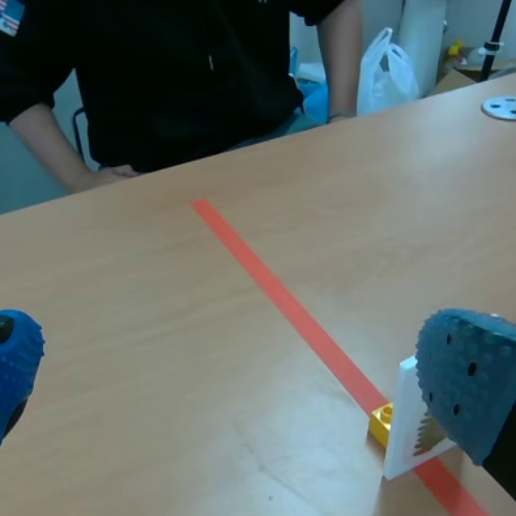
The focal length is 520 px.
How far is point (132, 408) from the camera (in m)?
0.375
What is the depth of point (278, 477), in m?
0.326
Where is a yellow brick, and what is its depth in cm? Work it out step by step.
Location: (378, 426)
Edges: (377, 441), (382, 405)
Span in the image = √((382 - 377)² + (441 - 405)²) = 36 px
Actual span ≈ 2.4 cm
Distance = focal length · actual span / span in the image = 520 · 2.4 / 36 = 34.7 cm
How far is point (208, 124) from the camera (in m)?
0.864
